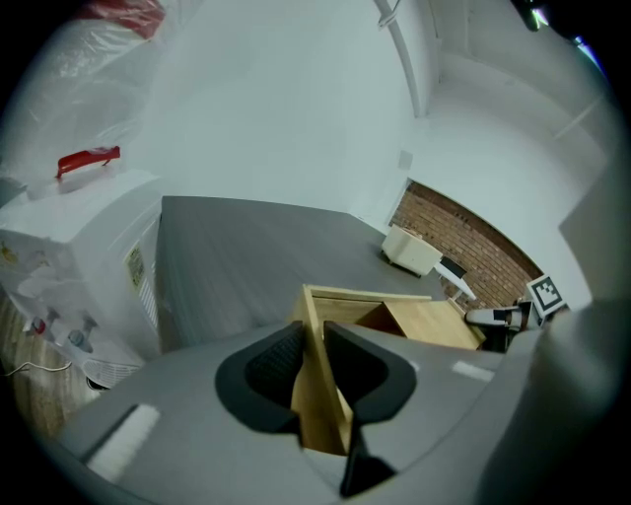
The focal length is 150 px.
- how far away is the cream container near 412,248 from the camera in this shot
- about 1.5 ft
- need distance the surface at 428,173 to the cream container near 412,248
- about 5.2 ft
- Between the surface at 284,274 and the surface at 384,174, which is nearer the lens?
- the surface at 284,274
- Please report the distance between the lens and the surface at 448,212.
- about 4.5 ft
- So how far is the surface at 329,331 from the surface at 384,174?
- about 5.4 ft
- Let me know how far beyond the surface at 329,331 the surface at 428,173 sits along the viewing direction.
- about 4.1 ft
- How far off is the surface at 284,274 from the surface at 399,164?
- about 6.3 ft
